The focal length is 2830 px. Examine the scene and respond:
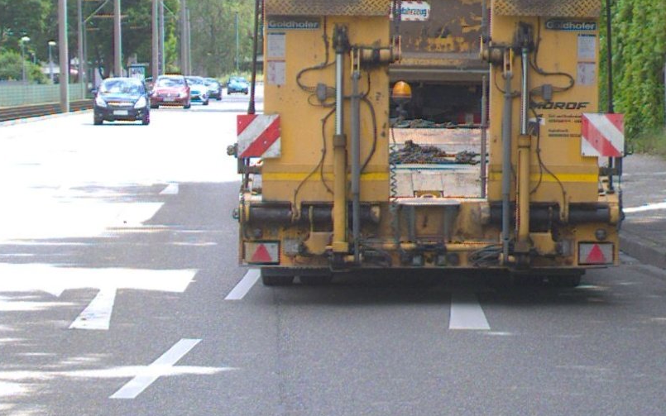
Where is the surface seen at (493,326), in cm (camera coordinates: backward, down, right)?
(-1780, 74, 101)

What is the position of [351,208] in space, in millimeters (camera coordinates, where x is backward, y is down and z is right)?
(-18260, 1, 119)

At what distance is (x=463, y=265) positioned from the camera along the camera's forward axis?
726 inches

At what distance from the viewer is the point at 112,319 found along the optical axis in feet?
59.6

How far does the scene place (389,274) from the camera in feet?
60.5

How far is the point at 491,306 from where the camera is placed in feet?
62.9

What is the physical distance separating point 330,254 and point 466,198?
3.22 feet

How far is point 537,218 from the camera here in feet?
59.6

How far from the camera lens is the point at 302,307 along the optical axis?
19171mm

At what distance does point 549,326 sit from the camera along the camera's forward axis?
58.7ft

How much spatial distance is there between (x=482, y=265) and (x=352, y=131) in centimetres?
122

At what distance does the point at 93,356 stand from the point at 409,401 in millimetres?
2715

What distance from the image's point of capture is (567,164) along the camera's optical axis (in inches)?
717

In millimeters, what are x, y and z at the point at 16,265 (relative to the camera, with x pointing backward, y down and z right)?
(-23193, 458, -2567)

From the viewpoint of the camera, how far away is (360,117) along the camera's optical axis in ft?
59.4
